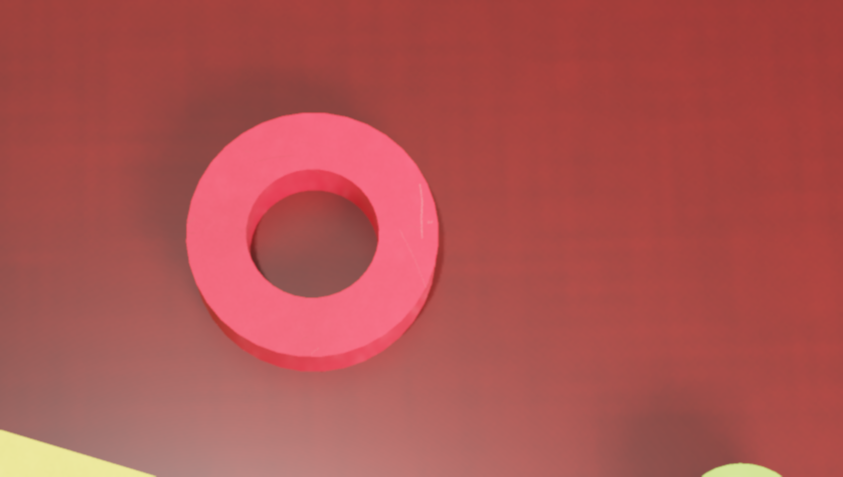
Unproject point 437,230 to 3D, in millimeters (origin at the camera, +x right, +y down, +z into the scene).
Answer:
(4, -2, 525)

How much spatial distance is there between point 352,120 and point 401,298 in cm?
4.6

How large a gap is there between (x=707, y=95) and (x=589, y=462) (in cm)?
9.9

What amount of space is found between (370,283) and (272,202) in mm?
38

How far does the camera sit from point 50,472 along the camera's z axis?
357 millimetres

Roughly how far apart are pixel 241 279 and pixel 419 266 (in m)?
0.043

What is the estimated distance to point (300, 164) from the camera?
528 millimetres

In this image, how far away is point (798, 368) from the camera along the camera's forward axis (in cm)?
53.8

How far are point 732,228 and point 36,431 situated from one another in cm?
17.9

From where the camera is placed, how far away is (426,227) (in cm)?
52.5

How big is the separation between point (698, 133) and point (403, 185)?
80mm

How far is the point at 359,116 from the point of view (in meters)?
0.551

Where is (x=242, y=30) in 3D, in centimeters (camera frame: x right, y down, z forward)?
(-4.6, -5.3, 55.6)

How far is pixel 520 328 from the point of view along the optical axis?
0.539m

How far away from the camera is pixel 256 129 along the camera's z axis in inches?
20.85

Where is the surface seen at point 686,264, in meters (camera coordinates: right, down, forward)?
(0.066, 0.007, 0.544)

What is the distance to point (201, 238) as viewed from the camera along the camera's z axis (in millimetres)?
523

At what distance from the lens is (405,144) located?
0.550m
